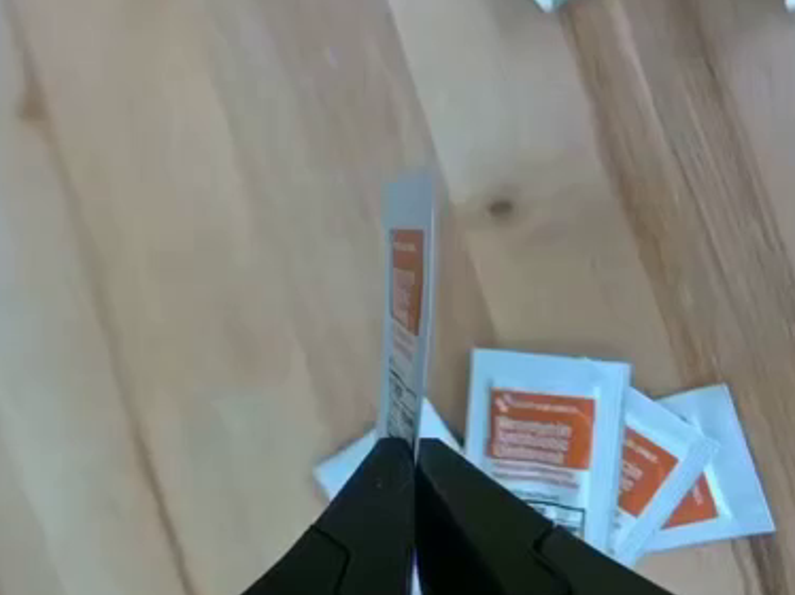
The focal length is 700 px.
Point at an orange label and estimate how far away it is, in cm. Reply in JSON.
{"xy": [649, 464], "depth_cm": 14.3}
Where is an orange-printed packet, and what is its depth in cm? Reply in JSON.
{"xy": [545, 400], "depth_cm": 14.8}
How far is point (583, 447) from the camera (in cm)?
14.6
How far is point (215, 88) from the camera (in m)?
0.159
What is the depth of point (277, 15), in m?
0.153
